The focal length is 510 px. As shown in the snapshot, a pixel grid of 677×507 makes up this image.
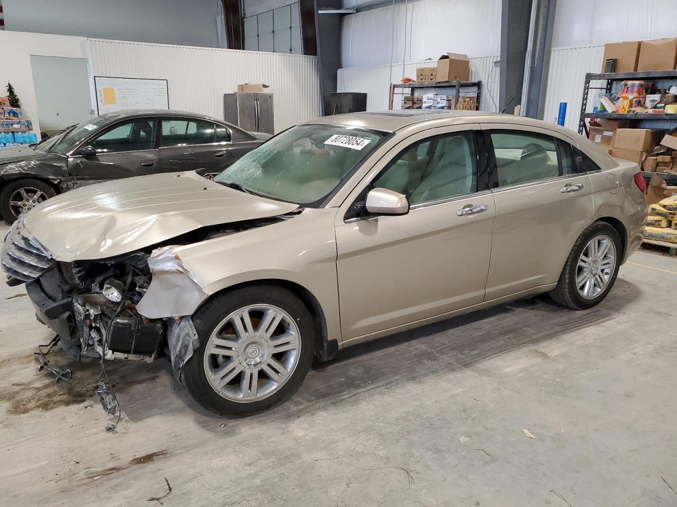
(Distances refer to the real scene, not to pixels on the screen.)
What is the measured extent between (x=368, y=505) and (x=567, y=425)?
1.22 metres

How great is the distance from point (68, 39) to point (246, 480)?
14577mm

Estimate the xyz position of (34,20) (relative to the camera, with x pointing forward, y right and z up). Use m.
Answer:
(14.51, -8.60, 6.61)

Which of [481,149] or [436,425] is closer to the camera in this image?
[436,425]

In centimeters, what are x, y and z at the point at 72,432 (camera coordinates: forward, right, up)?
(252, -131, -88)

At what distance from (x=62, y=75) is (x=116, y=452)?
45.2 ft

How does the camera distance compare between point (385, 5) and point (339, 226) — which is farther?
point (385, 5)

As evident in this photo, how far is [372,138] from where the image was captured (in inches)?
120

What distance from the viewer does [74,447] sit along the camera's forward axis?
242 cm

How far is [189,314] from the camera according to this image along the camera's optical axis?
235 cm

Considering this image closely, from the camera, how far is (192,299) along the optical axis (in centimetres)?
235

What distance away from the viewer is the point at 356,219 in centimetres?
276

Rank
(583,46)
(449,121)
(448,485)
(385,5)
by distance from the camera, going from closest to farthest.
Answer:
(448,485), (449,121), (583,46), (385,5)

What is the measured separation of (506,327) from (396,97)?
9648 millimetres

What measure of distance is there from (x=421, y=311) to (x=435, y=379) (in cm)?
41

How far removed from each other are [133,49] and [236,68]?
2.66 meters

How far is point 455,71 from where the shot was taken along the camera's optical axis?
10266 millimetres

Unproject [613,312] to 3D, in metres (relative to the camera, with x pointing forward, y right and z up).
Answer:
(4.14, 2.22, -0.48)

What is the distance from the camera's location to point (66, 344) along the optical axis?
9.30 feet

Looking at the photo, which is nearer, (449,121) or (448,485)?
(448,485)

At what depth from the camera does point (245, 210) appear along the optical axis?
2.69m

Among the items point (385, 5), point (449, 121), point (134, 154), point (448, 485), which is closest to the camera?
point (448, 485)

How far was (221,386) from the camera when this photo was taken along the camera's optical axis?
2549 millimetres
